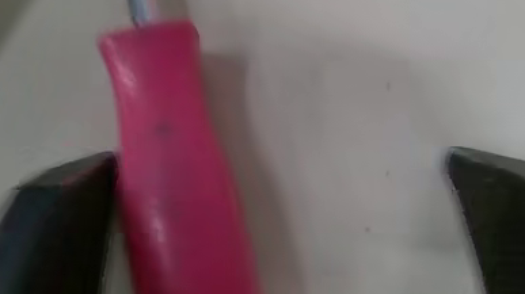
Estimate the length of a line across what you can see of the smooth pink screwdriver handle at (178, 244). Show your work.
True size ≈ 2.0 cm
Opposite edges: (129, 254), (244, 232)
Apparent size = √((244 - 129)² + (254 - 232)²) = 117 px
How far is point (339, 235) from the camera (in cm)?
9.5
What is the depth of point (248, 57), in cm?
10.1
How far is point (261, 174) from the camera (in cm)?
9.8
